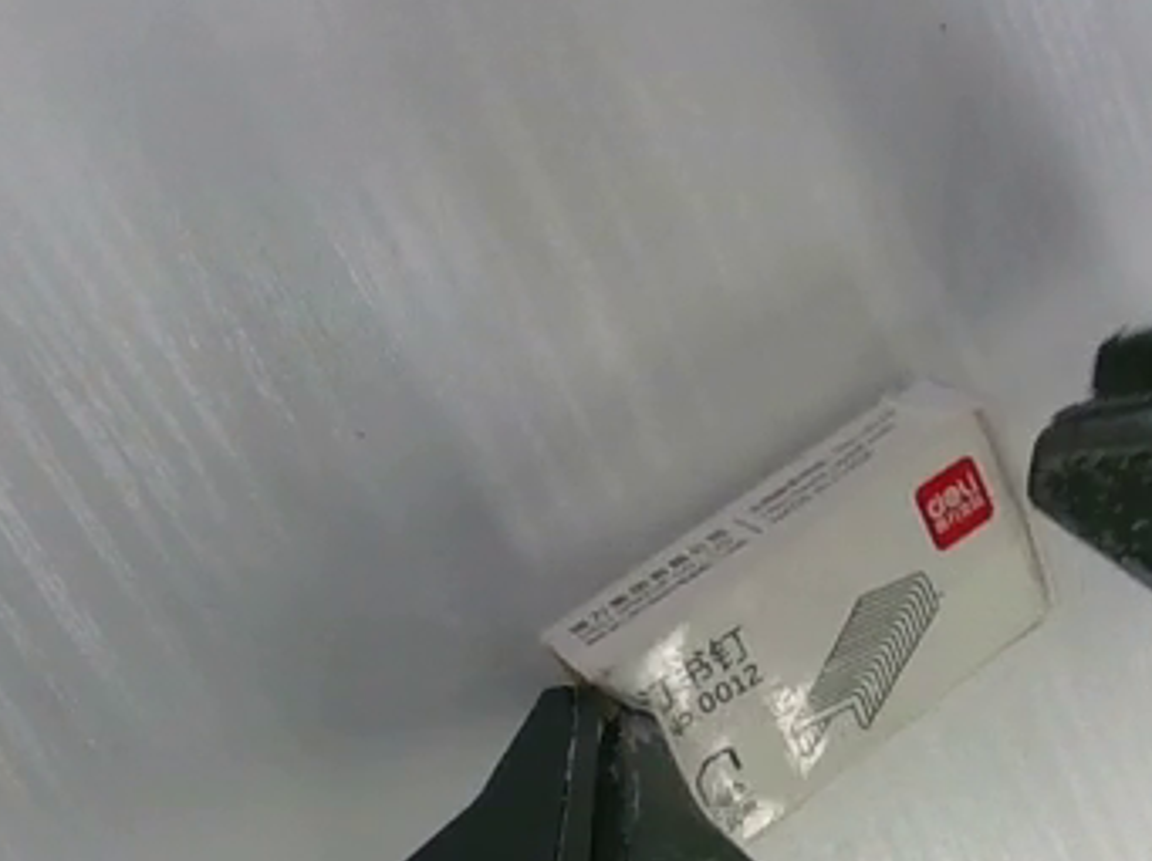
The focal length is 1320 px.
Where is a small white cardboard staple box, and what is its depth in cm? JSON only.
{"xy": [825, 606], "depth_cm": 14.0}
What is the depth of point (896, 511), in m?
0.142
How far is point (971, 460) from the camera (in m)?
0.144
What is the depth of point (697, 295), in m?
0.150
